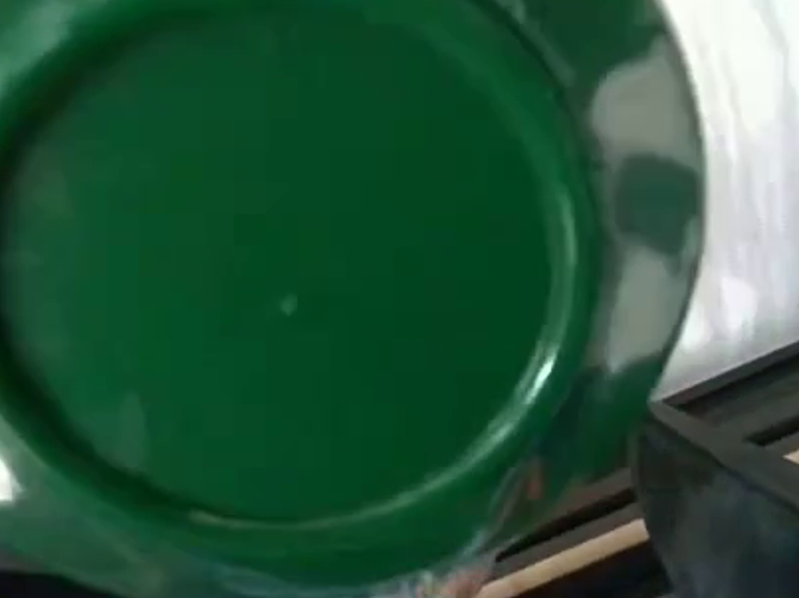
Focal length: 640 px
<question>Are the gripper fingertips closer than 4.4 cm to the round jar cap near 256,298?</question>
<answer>No</answer>
